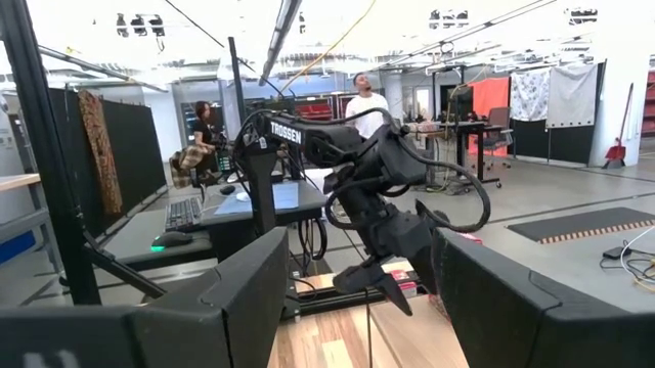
Estimate depth: the spot at (515, 147). (Unit: metres)
about 5.81 m
What's the distance from my viewpoint to the spot at (412, 17)? (Unit: metres)
about 4.86 m
Checking: how far is the spot at (596, 94) from my camera right now? (Unit: metres)
about 5.01 m
The spot at (533, 81) and the spot at (87, 109): which is further from the camera?
the spot at (533, 81)
distance camera the spot at (441, 43)
(Unit: metres)
about 5.00 m
I need the actual distance from the spot at (533, 81) to the spot at (515, 147), not the on-screen one. (Unit: metres)
about 1.15 m
